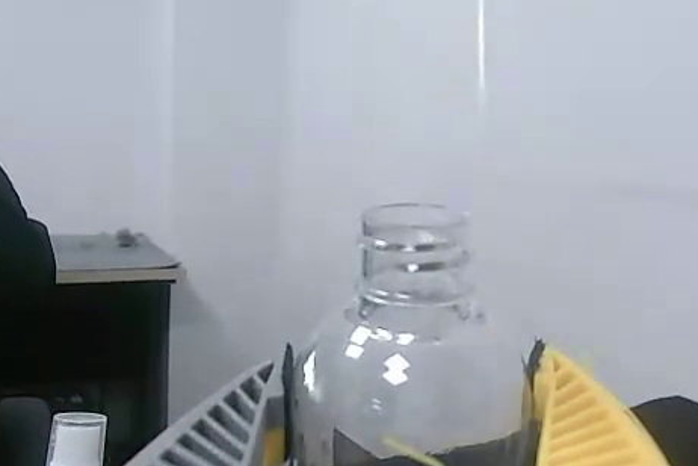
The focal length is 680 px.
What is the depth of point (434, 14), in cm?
108.0
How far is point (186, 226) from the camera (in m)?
1.722
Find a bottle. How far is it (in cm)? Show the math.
Location: (411, 366)
Edge pixels: (293, 413), (528, 413)
Span in the image = 528 - 293 = 235 px
Real span ≈ 4.1 cm
Distance = focal length × real span / span in the image = 680 × 4.1 / 235 = 11.9 cm
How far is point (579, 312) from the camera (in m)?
0.843
